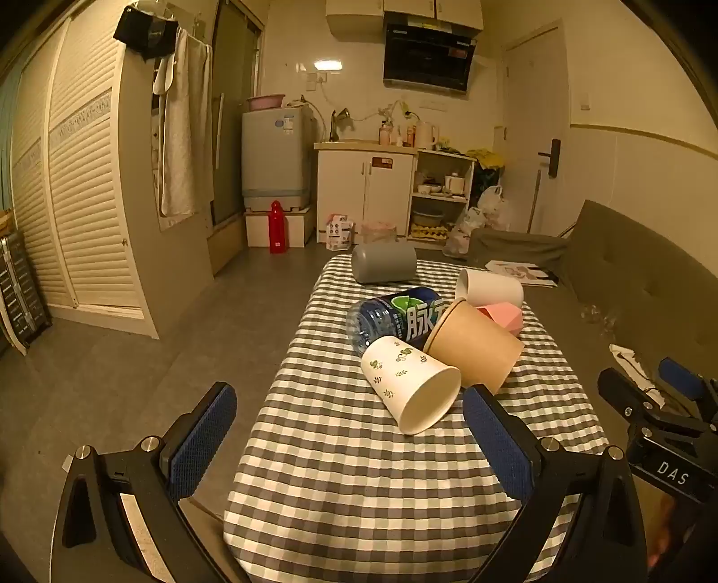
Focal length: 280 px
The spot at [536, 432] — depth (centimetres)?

Maybe 21.6 centimetres.

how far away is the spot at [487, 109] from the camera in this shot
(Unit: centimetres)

Maybe 174.5 centimetres.

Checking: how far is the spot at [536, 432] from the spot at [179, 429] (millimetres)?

I'd say 303 millimetres.

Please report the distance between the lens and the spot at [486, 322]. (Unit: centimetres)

Around 25.0 centimetres.

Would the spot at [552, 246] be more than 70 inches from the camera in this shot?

no

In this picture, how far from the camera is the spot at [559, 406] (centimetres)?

It's 23.9 centimetres away.

